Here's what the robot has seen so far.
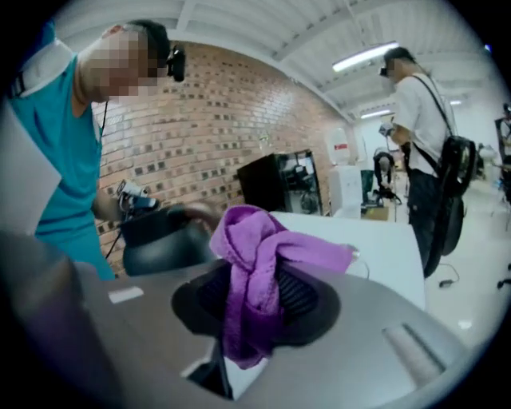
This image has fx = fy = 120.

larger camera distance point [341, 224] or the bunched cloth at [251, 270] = point [341, 224]
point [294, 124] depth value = 1.33 m
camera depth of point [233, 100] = 0.84 m
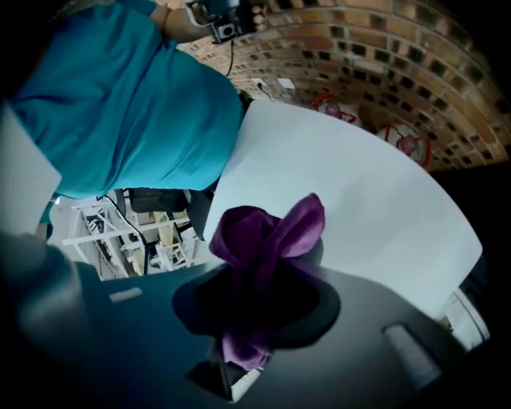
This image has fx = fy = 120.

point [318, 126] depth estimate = 0.23 m
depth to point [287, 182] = 0.29 m
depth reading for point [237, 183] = 0.38 m
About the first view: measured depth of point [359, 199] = 1.14 m
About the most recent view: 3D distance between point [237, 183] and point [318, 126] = 0.28 m
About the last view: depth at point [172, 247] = 1.64 m
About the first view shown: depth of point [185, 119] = 0.64 m
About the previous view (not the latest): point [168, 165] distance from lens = 0.61 m
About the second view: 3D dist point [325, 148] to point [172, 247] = 2.22 m
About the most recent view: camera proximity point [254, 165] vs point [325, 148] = point [325, 148]
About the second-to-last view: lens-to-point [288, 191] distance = 0.59 m
